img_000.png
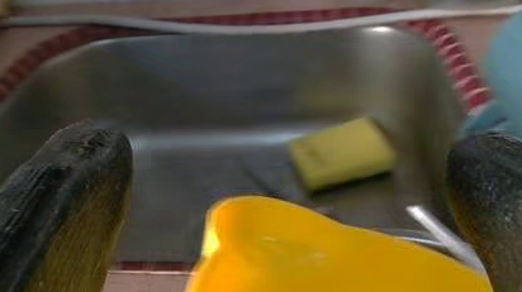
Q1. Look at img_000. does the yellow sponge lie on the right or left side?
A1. Right.

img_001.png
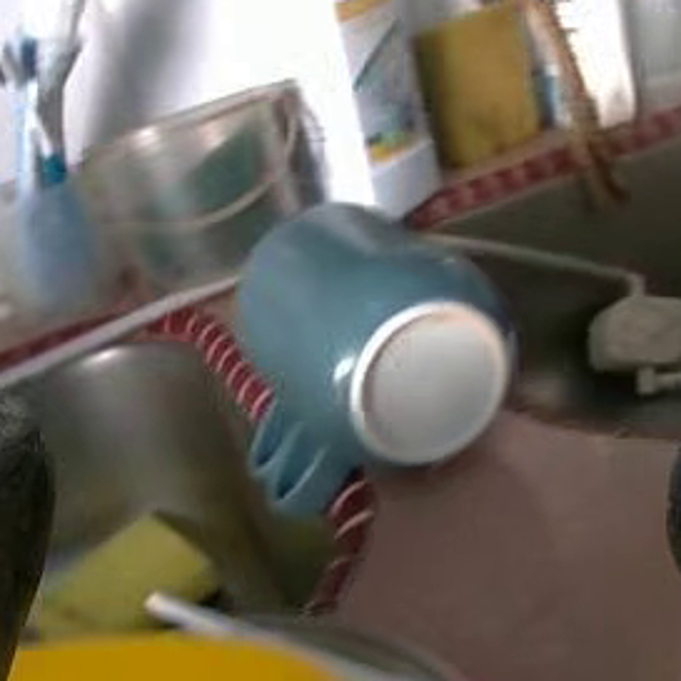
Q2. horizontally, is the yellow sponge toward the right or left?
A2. Left.

